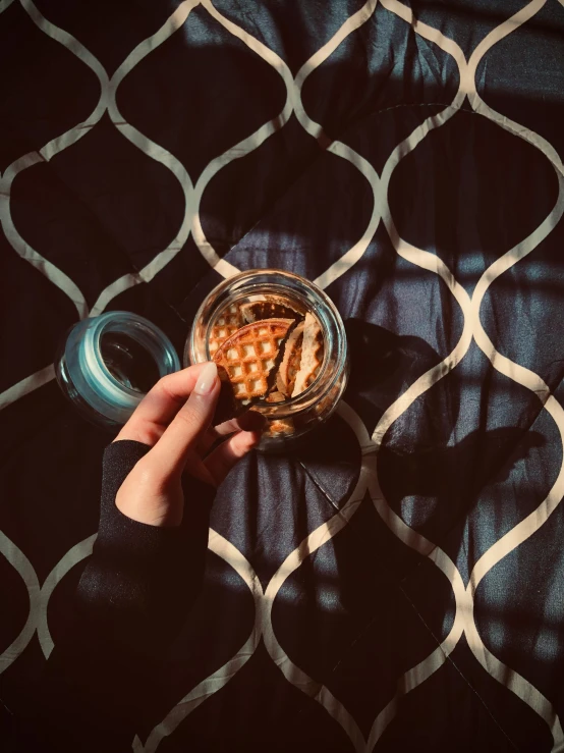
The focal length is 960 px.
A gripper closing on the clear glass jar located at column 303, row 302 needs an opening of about 12 cm.
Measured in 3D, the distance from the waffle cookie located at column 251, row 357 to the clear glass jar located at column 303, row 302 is 6 cm.
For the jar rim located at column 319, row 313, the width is 11 cm.
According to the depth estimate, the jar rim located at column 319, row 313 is 69 cm from the camera.
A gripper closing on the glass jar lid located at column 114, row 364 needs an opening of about 9 cm.
